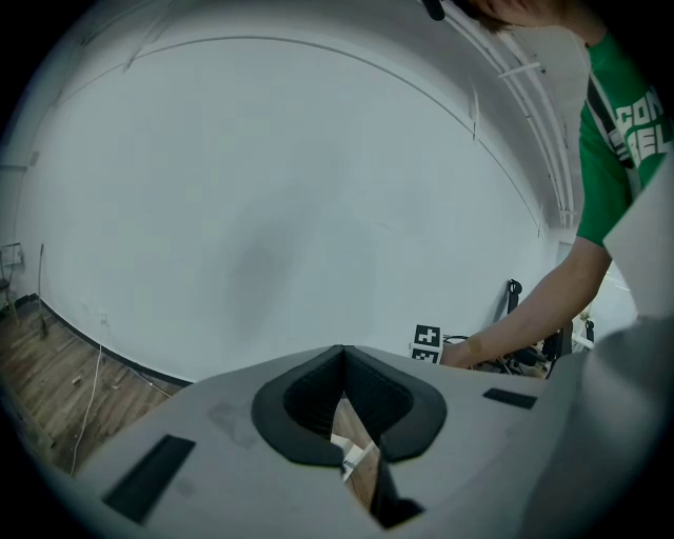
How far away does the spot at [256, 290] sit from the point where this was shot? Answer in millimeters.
635
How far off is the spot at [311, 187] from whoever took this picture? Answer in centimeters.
60.1
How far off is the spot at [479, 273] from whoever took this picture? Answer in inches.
40.9
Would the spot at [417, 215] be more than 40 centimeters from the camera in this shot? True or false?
true
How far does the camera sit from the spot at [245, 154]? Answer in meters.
0.491
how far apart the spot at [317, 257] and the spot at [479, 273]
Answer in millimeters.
1290
